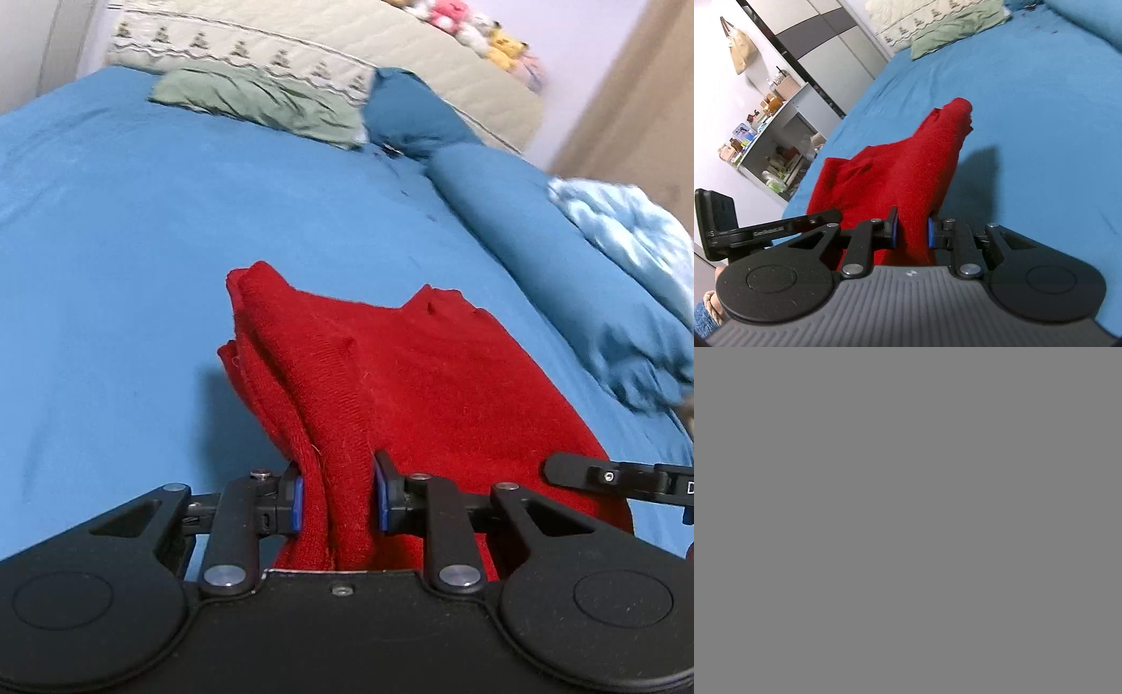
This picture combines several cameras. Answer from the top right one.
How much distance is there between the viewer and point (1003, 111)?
1.156 feet

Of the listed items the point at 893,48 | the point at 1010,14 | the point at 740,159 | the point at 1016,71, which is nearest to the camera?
the point at 1016,71

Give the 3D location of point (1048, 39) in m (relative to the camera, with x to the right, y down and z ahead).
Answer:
(0.444, -0.413, 0.426)

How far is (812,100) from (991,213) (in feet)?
3.940

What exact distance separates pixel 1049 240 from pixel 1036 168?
4.23 inches

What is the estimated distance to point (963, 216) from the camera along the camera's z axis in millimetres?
264

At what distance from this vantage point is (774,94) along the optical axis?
1.033m

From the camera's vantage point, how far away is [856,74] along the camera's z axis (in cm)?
141.4

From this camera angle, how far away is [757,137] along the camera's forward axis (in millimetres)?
955

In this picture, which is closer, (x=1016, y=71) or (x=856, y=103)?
(x=1016, y=71)

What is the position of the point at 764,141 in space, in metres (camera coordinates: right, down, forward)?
(-1.114, -0.197, 1.205)

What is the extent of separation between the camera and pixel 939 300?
46 millimetres

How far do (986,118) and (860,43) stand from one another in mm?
1617

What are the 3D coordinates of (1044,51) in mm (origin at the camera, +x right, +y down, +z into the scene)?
(382, -333, 401)

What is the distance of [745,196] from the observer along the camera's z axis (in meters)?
1.052

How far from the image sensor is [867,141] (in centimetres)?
63.0

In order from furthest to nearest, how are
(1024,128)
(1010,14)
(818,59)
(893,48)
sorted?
(893,48)
(818,59)
(1010,14)
(1024,128)

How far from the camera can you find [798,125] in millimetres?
1333

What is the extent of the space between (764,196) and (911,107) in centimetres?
128.8

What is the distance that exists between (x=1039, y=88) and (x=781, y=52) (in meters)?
1.341

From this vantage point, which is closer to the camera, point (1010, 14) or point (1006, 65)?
point (1006, 65)

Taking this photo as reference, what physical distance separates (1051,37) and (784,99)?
55.32 inches

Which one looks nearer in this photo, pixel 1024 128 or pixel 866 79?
pixel 1024 128
